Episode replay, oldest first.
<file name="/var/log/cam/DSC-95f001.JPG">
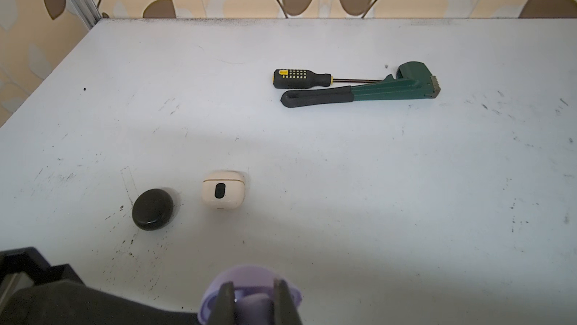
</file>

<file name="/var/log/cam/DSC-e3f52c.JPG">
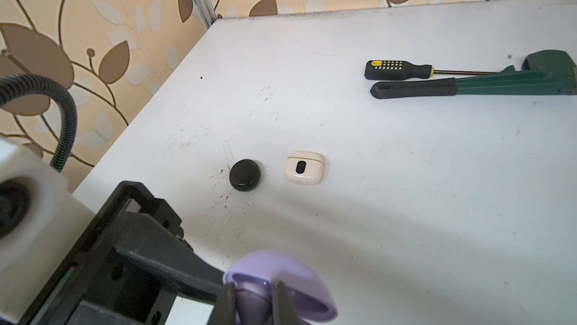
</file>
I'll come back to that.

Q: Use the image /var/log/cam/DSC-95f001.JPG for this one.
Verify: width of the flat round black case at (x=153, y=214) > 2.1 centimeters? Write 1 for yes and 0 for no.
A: 1
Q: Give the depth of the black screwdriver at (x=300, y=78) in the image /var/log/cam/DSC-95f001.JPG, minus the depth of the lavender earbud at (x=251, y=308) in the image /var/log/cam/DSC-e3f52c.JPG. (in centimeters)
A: 28.9
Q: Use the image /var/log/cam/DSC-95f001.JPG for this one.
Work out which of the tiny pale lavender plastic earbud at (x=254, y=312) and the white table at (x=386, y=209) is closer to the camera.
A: tiny pale lavender plastic earbud
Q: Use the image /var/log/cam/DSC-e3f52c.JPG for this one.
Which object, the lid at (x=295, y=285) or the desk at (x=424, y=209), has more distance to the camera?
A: desk
